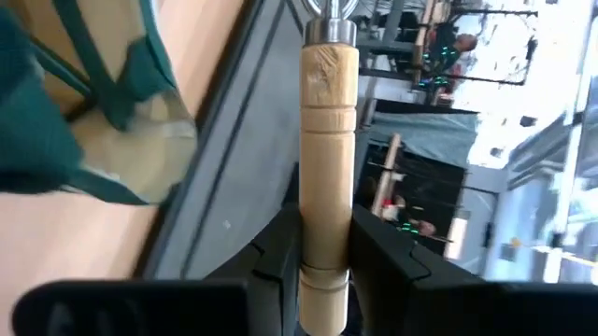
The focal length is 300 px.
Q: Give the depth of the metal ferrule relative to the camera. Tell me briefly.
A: Roughly 0.3 feet.
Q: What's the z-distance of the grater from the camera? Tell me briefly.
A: I don't see the grater anywhere in the frame.
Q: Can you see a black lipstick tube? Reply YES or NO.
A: NO.
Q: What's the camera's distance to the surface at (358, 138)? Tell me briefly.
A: 9.8 feet or so.
